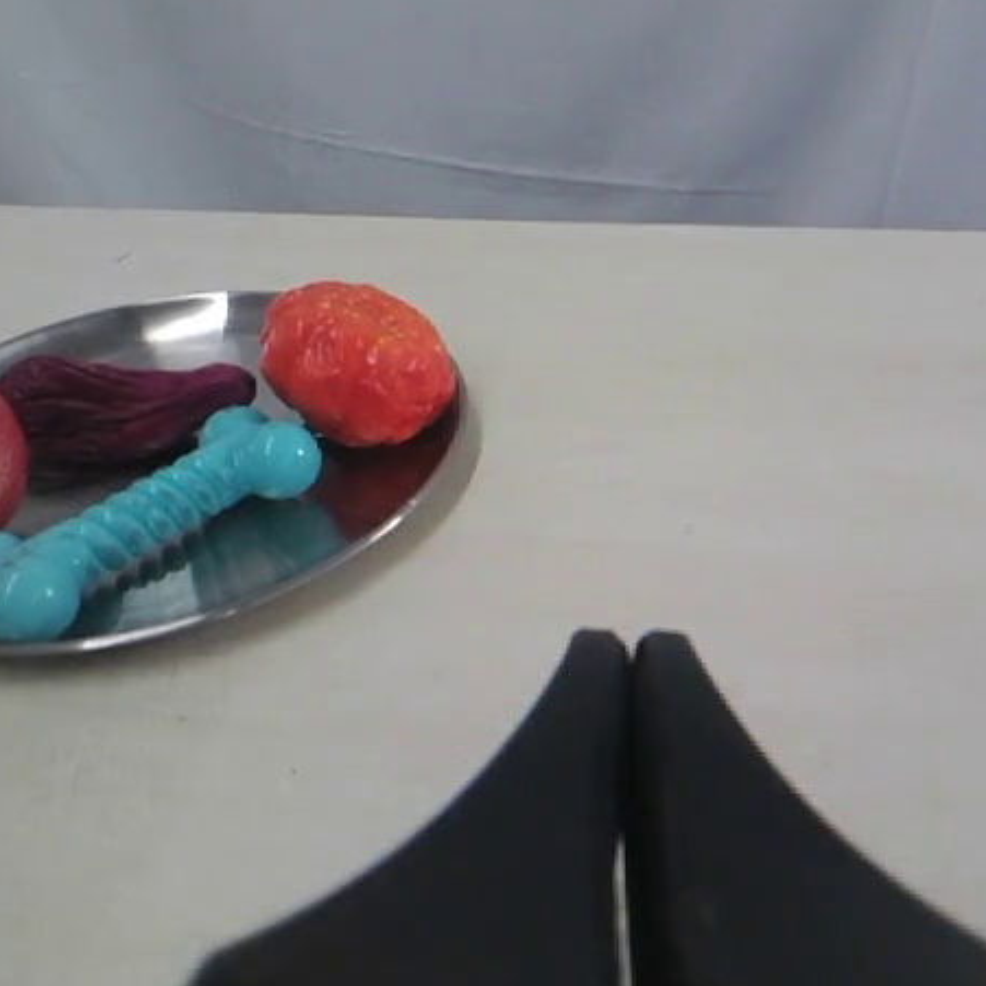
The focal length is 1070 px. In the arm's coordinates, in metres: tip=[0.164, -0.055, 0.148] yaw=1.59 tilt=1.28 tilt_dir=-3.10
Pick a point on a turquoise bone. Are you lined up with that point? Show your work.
Turquoise bone: pixel (132, 521)
Spot straight below the gripper: below the image
Offset right in the image ≈ -0.187 m
Offset up in the image ≈ 0.232 m
Image right, in the arm's axes = (cos(yaw), sin(yaw)) = (cos(1.59), sin(1.59)) = (-0.019, 1.000)
Image up, in the arm's axes = (-sin(yaw), cos(yaw)) = (-1.000, -0.019)
Move = offset right * image right + offset up * image up = -0.187 * (-0.019, 1.000) + 0.232 * (-1.000, -0.019) = (-0.228, -0.191) m
Goal = tip + move = (0.164, -0.055) + (-0.228, -0.191) = (-0.064, -0.246) m
Length of the move = sqrt((-0.228)^2 + (-0.191)^2) = 0.297 m
Lined up (within 0.02 m)? 0.297 >= 0.02, so no
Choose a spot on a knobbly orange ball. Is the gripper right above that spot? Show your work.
Knobbly orange ball: pixel (355, 361)
Spot straight below the gripper: below the image
Offset right in the image ≈ -0.116 m
Offset up in the image ≈ 0.314 m
Image right, in the arm's axes = (cos(yaw), sin(yaw)) = (cos(1.59), sin(1.59)) = (-0.019, 1.000)
Image up, in the arm's axes = (-sin(yaw), cos(yaw)) = (-1.000, -0.019)
Move = offset right * image right + offset up * image up = -0.116 * (-0.019, 1.000) + 0.314 * (-1.000, -0.019) = (-0.312, -0.122) m
Goal = tip + move = (0.164, -0.055) + (-0.312, -0.122) = (-0.148, -0.177) m
Length of the move = sqrt((-0.312)^2 + (-0.122)^2) = 0.335 m
Lined up (within 0.02 m)? 0.335 >= 0.02, so no
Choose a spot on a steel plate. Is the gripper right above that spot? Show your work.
Steel plate: pixel (379, 508)
Spot straight below the gripper: below the image
Offset right in the image ≈ -0.102 m
Offset up in the image ≈ 0.257 m
Image right, in the arm's axes = (cos(yaw), sin(yaw)) = (cos(1.59), sin(1.59)) = (-0.019, 1.000)
Image up, in the arm's axes = (-sin(yaw), cos(yaw)) = (-1.000, -0.019)
Move = offset right * image right + offset up * image up = -0.102 * (-0.019, 1.000) + 0.257 * (-1.000, -0.019) = (-0.255, -0.107) m
Goal = tip + move = (0.164, -0.055) + (-0.255, -0.107) = (-0.091, -0.162) m
Length of the move = sqrt((-0.255)^2 + (-0.107)^2) = 0.277 m
Lined up (within 0.02 m)? 0.277 >= 0.02, so no
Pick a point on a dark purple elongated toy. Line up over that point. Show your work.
Dark purple elongated toy: pixel (116, 396)
Spot straight below the gripper: below the image
Offset right in the image ≈ -0.216 m
Offset up in the image ≈ 0.304 m
Image right, in the arm's axes = (cos(yaw), sin(yaw)) = (cos(1.59), sin(1.59)) = (-0.019, 1.000)
Image up, in the arm's axes = (-sin(yaw), cos(yaw)) = (-1.000, -0.019)
Move = offset right * image right + offset up * image up = -0.216 * (-0.019, 1.000) + 0.304 * (-1.000, -0.019) = (-0.300, -0.222) m
Goal = tip + move = (0.164, -0.055) + (-0.300, -0.222) = (-0.136, -0.277) m
Length of the move = sqrt((-0.300)^2 + (-0.222)^2) = 0.373 m
Lined up already (within 0.02 m)? 0.373 >= 0.02, so no
